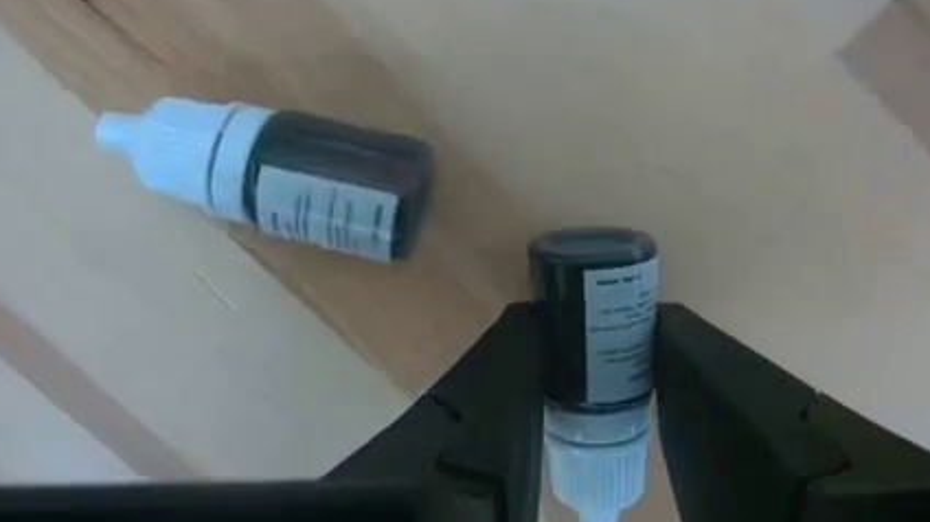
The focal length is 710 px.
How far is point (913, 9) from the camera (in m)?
0.112
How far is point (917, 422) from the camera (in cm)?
12.2
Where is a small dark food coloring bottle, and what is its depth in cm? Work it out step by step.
Pixel: (323, 180)
Edges: (249, 223), (273, 113)
Apparent size = √((273 - 249)² + (223 - 113)²) = 113 px
Actual size ≈ 1.6 cm
Depth = focal length × actual size / apparent size = 710 × 1.6 / 113 = 10.1 cm
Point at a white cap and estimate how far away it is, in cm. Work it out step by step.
Pixel: (187, 141)
Edges: (166, 193), (188, 99)
Apparent size = √((188 - 166)² + (193 - 99)²) = 97 px
Actual size ≈ 1.4 cm
Depth = focal length × actual size / apparent size = 710 × 1.4 / 97 = 10.2 cm
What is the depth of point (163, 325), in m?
0.121
